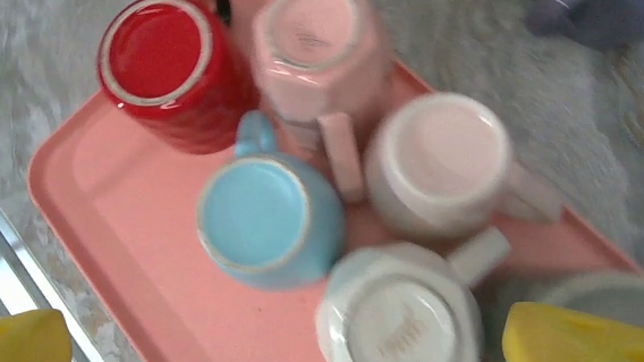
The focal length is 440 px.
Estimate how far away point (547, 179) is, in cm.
28.8
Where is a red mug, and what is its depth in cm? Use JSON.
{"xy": [171, 67], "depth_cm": 25.9}
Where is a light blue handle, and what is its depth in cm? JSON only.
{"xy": [254, 135], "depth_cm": 24.3}
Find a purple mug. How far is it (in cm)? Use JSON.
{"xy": [594, 6], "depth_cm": 25.5}
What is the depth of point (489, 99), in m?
0.307
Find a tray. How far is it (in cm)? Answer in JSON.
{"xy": [231, 351], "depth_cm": 29.6}
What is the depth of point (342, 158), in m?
0.245
